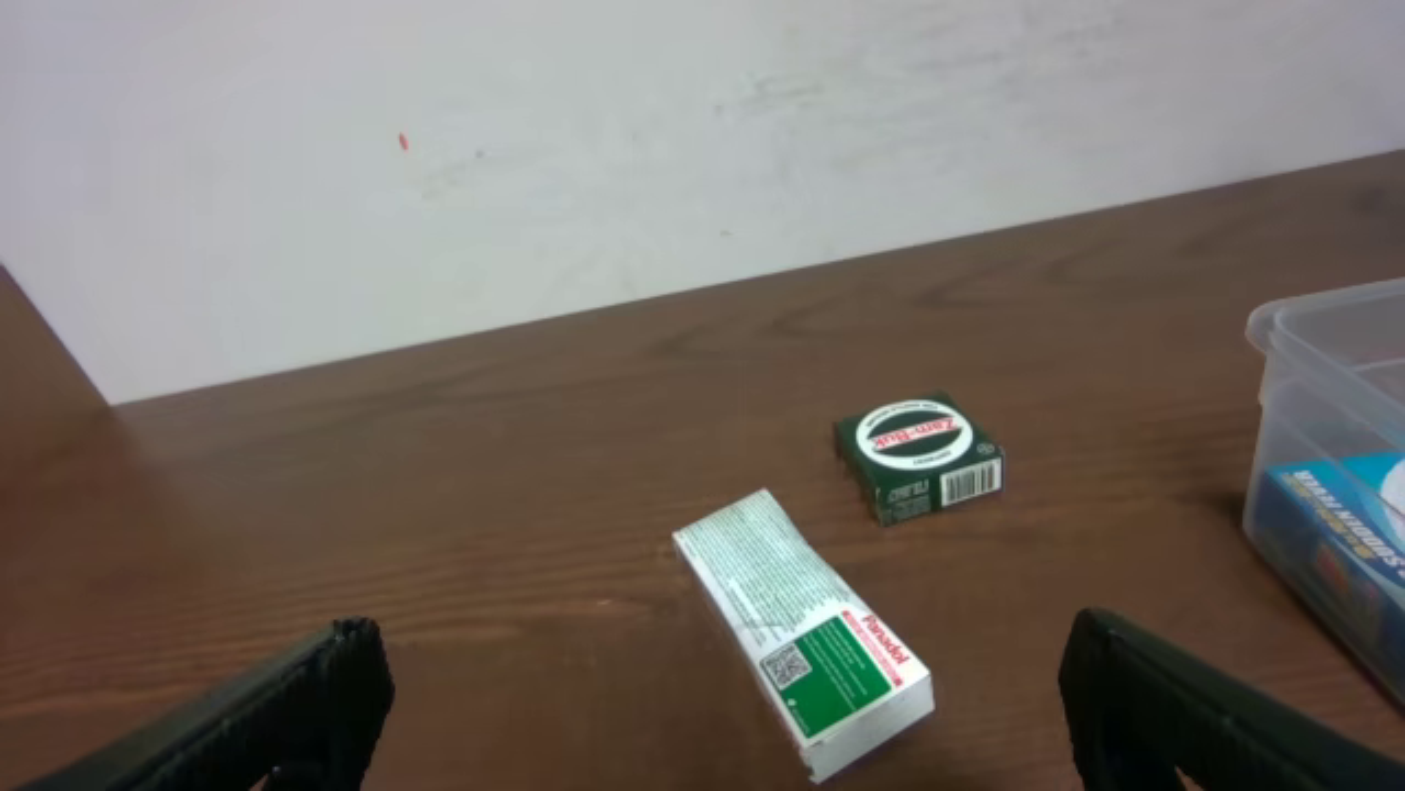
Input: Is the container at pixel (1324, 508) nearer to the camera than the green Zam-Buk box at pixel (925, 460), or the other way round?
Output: container
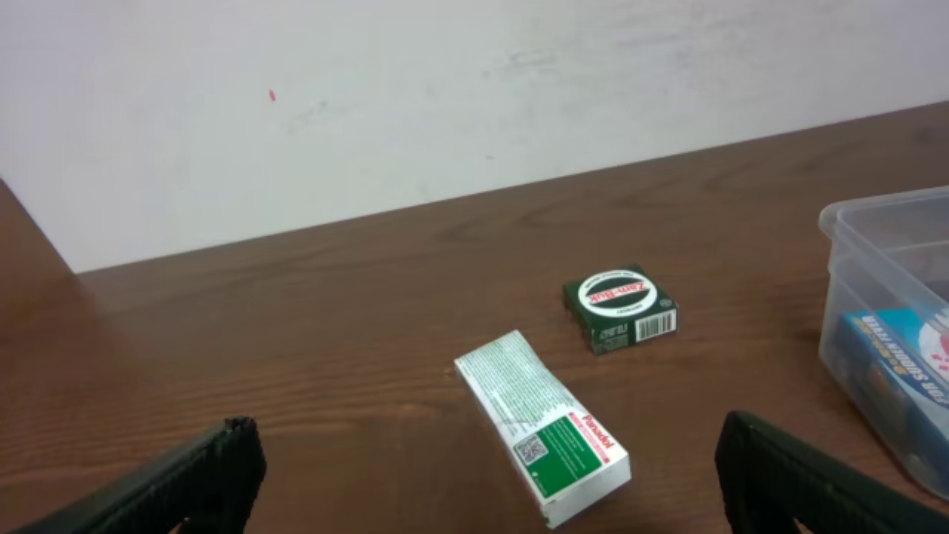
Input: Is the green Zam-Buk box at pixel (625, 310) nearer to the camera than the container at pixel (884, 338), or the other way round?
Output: container
